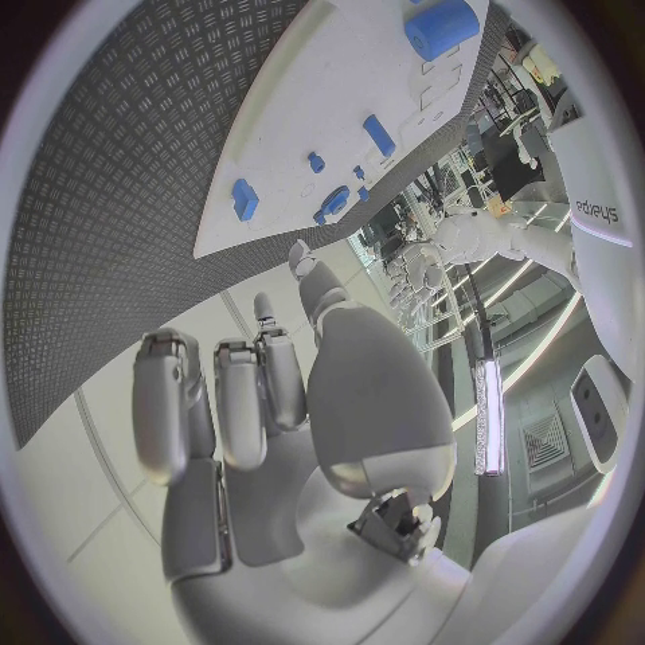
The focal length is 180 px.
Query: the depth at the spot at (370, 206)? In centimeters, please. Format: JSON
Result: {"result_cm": 54.8}
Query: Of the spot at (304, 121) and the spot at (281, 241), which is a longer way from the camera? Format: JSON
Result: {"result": "spot at (281, 241)"}
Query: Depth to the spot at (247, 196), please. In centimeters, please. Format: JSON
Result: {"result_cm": 13.3}
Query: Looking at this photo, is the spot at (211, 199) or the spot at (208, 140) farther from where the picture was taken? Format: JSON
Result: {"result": "spot at (211, 199)"}
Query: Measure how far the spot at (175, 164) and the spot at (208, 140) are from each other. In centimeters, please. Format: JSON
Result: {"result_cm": 2.8}
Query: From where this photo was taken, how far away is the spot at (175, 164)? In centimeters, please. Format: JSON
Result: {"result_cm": 8.5}
